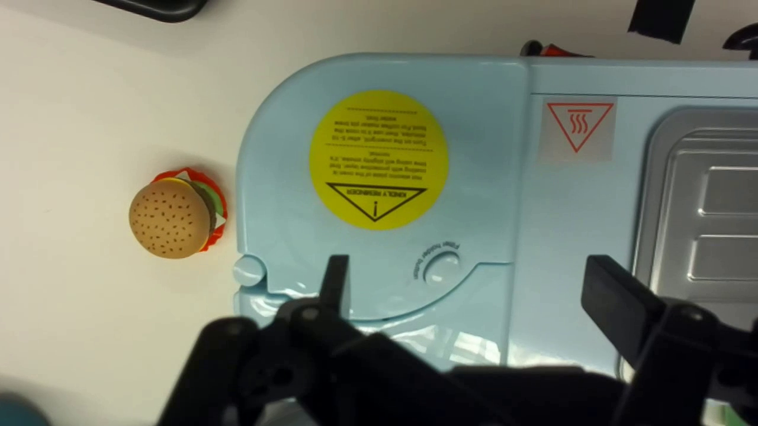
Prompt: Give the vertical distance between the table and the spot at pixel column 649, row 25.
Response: 0.0 cm.

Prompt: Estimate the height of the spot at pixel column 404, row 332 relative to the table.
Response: 20.9 cm.

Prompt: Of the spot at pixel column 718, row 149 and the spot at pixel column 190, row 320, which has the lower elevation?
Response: The spot at pixel column 190, row 320.

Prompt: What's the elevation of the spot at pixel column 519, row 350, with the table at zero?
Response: 20.8 cm.

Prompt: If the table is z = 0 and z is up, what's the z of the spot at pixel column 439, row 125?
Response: 21.0 cm.

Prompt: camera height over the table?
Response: 41.4 cm.

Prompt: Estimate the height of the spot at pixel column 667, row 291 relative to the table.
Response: 19.9 cm.

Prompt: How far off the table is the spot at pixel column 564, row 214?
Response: 20.6 cm.

